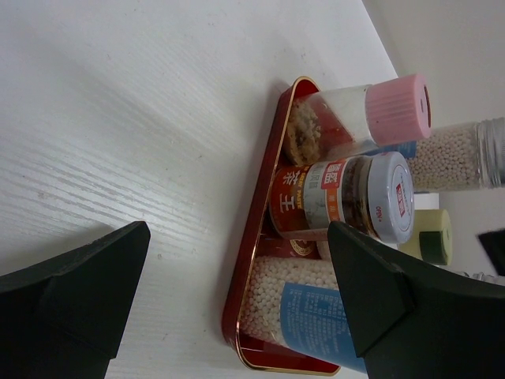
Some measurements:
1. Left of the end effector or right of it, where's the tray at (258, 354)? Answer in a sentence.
I'm going with right.
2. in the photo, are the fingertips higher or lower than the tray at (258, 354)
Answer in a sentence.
In the photo, the fingertips appear higher than the tray at (258, 354).
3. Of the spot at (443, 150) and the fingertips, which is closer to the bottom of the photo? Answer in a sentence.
The fingertips are closer to the bottom edge than the spot at (443, 150).
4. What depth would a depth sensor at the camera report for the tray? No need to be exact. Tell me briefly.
Around 215 mm.
